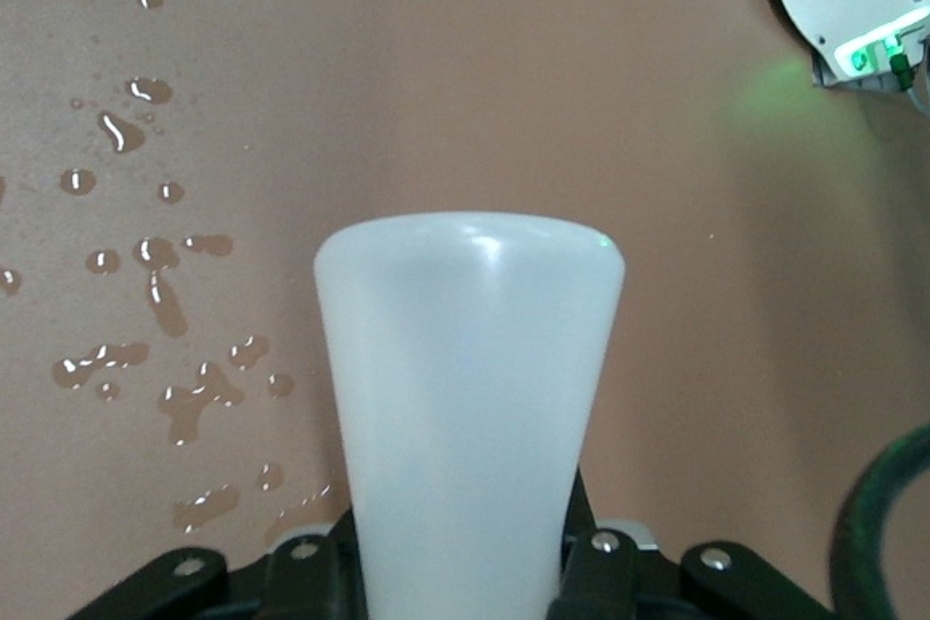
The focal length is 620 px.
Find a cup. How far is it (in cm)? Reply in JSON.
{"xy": [469, 320], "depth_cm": 11.4}
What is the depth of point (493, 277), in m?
0.114
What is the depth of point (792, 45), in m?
0.562
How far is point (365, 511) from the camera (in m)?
0.124
